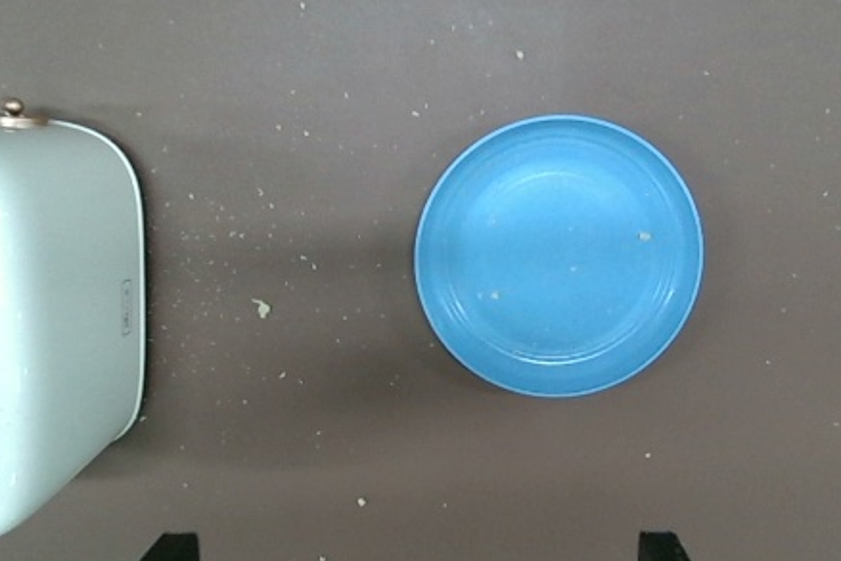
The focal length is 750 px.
Question: is the toaster sitting to the left of the fingers? True or false?
Answer: true

Question: Straight-line from the fingertips, is the blue plate located at (558,244) at most 300 mm away? True or false?
Answer: false

